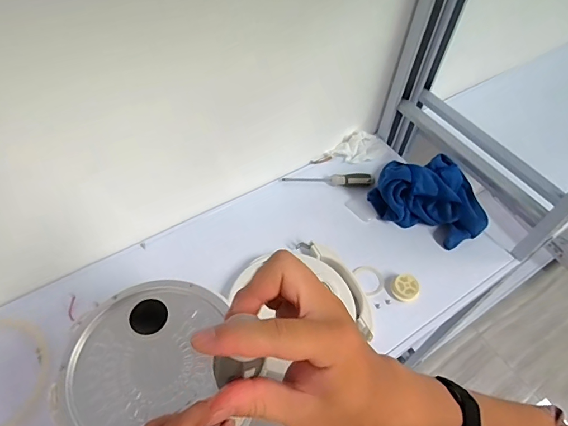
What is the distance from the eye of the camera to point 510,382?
160.3cm

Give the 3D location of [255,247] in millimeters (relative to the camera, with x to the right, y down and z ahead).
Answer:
(-55, 68, 791)

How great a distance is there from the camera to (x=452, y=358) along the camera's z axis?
1.720 meters

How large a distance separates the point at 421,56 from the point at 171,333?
684 mm

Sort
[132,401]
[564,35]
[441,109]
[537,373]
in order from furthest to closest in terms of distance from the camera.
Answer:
[537,373], [441,109], [564,35], [132,401]

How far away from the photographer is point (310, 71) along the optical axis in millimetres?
812

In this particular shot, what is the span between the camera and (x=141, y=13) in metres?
0.772

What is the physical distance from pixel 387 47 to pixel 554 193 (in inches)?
16.02

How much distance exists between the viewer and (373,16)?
73.5cm

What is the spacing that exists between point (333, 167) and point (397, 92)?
0.204m

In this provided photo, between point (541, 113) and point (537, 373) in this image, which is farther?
point (537, 373)

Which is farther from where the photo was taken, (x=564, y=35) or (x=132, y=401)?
(x=564, y=35)

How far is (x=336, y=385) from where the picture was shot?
0.751 ft

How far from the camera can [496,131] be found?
838mm

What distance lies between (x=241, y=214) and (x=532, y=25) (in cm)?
60.5

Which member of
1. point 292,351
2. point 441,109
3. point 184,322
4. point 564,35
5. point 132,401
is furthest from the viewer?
point 441,109

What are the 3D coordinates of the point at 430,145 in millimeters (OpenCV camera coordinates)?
(340, -156, 934)

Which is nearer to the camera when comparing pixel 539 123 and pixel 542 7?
pixel 542 7

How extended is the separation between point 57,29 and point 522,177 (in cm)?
90.0

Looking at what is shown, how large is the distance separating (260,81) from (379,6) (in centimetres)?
26.3

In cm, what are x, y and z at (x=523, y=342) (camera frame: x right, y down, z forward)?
(101.0, 54.6, 170.3)

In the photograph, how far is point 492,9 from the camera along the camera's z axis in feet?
2.387

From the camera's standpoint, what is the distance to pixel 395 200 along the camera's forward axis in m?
0.747
